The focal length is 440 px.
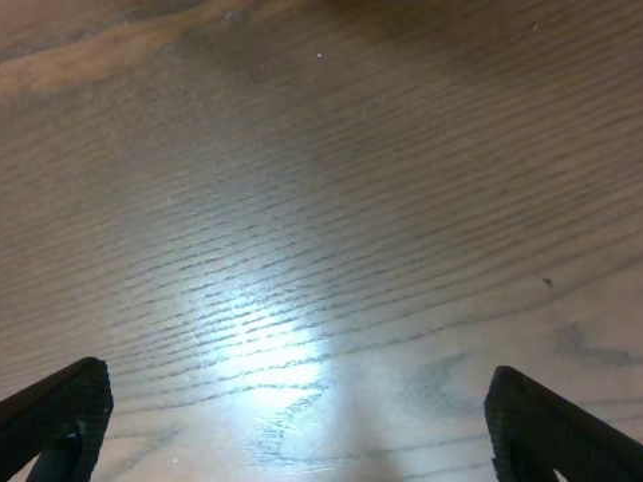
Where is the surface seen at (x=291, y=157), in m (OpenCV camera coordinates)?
(-0.014, -0.037, 0.192)

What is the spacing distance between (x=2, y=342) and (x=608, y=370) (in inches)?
12.47

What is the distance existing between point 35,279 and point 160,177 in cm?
8.5

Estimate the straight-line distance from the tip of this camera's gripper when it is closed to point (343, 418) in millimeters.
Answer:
157

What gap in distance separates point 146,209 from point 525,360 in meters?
0.203

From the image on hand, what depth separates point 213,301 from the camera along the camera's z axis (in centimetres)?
21.3

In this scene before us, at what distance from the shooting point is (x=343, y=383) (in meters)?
0.231

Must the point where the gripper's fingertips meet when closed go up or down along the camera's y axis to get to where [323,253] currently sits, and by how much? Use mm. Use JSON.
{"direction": "up", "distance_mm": 28}

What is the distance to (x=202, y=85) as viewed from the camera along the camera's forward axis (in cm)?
18.0

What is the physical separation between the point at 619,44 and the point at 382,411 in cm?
20.1

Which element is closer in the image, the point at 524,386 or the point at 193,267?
the point at 524,386

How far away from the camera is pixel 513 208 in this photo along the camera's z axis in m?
0.203

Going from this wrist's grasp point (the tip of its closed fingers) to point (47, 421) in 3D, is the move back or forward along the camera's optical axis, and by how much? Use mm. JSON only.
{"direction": "back", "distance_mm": 25}

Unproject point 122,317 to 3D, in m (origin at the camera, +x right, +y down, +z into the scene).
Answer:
(-0.101, 0.039, 0.214)

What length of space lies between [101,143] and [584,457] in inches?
7.76

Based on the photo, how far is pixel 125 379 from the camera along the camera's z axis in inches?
8.90

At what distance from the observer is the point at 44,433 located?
69 mm

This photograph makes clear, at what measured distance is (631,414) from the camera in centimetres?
24.2

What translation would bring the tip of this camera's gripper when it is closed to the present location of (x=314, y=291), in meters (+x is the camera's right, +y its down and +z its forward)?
(0.003, -0.010, 0.118)

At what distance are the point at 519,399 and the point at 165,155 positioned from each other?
165 millimetres

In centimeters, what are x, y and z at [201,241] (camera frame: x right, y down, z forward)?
(-5.7, 0.0, 20.3)

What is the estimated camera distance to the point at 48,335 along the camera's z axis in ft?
0.710

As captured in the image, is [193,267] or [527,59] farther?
[193,267]

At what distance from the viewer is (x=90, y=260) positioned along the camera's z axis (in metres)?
0.204

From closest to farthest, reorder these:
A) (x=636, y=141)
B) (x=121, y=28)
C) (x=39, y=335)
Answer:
1. (x=121, y=28)
2. (x=636, y=141)
3. (x=39, y=335)

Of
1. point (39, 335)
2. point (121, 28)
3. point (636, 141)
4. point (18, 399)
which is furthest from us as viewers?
point (39, 335)

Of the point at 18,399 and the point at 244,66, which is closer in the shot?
the point at 18,399
